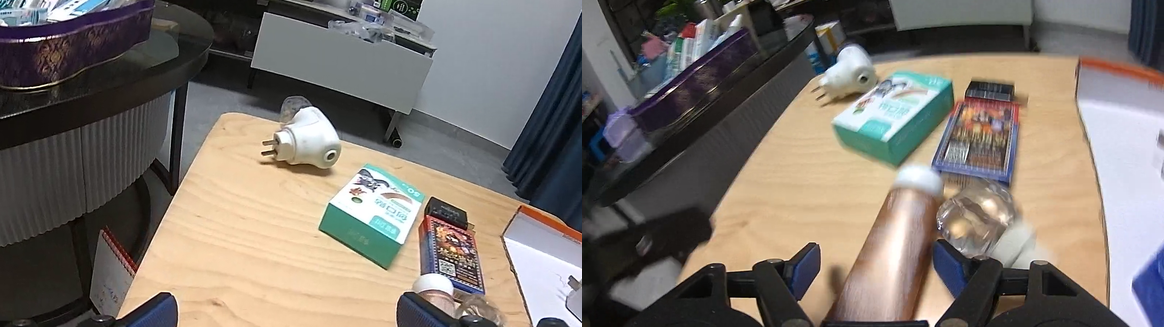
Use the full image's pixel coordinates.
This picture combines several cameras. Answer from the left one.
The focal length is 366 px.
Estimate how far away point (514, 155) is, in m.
1.59
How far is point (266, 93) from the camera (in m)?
1.50
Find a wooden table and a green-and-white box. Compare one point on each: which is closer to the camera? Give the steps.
Wooden table: pixel (251, 260), depth ≈ 26.6 cm
Green-and-white box: pixel (369, 214), depth ≈ 29.7 cm
Compare the depths: 26.6 < 29.7
Closer: wooden table
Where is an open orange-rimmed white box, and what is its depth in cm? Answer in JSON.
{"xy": [534, 265], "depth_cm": 36.4}
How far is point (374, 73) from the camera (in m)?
1.17
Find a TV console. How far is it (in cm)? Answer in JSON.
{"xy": [338, 51], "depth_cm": 113.2}
